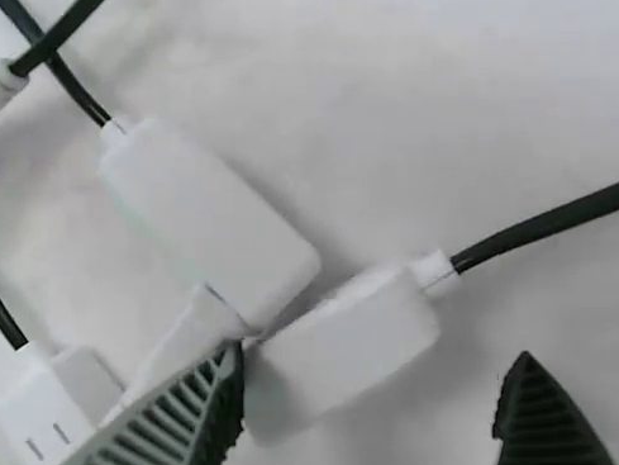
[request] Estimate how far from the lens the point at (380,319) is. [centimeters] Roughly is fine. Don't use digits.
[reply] thirteen centimetres
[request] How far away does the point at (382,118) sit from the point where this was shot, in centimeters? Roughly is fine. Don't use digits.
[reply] fourteen centimetres
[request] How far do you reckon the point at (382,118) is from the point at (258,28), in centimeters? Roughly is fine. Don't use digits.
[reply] four centimetres
